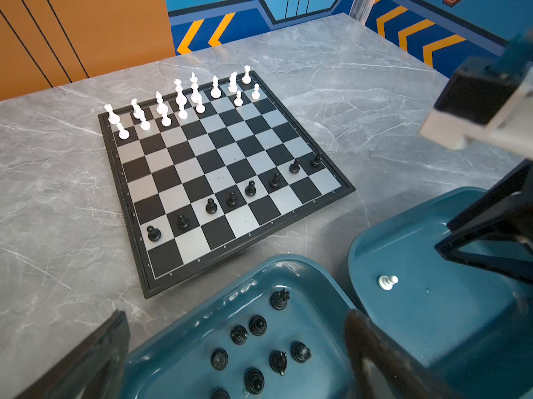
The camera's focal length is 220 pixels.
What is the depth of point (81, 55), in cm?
46.5
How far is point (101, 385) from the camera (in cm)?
7.8
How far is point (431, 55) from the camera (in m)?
0.592
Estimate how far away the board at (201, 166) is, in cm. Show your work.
Physical size ≈ 31.4 cm
Endpoints: (121, 207), (295, 120)
Apparent size = √((295 − 121)² + (207 − 120)²) = 195 px
Distance from the camera = focal length × physical size / apparent size = 220 × 31.4 / 195 = 35.4 cm
